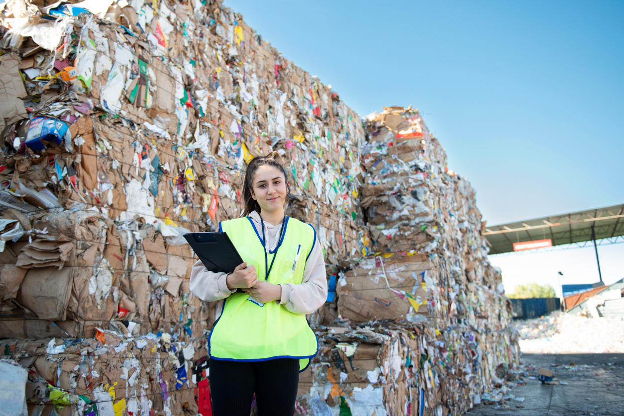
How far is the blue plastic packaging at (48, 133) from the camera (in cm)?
197.4
